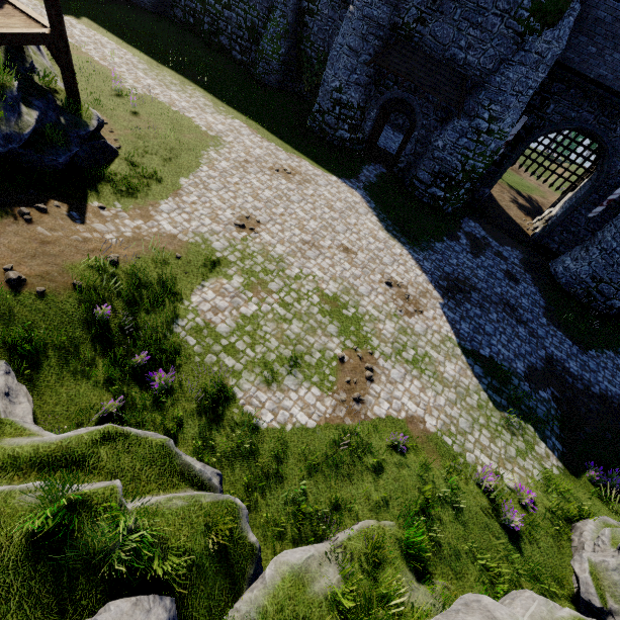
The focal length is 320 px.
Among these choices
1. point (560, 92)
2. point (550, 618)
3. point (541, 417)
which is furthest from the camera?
point (560, 92)

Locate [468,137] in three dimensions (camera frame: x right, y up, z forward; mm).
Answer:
(9064, 9882, 18681)

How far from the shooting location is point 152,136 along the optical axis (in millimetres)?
15871

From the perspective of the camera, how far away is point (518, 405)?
12.5m

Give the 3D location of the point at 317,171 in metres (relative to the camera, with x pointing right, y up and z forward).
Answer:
(0.39, 8.03, 18.85)

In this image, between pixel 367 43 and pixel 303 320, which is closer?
pixel 303 320

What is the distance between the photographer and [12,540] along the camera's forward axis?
14.7ft

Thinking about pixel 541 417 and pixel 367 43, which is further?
pixel 367 43

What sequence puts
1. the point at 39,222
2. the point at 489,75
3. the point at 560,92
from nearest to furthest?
the point at 39,222 → the point at 489,75 → the point at 560,92

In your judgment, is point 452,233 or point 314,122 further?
point 314,122

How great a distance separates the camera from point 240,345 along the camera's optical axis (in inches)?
406

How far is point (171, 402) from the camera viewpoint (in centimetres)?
863

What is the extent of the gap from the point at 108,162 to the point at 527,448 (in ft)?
64.5

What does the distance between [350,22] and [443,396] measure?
20840 mm

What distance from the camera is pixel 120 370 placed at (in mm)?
8637

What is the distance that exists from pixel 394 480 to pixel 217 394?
5.44 m

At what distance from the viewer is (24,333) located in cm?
768

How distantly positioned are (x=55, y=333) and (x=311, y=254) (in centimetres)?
933

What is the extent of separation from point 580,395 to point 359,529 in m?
12.8

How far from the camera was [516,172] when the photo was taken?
120 ft

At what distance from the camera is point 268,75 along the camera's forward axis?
24.6 m

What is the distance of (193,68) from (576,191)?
27840 mm

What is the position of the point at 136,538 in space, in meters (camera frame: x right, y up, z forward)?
(-2.82, -3.70, 5.17)
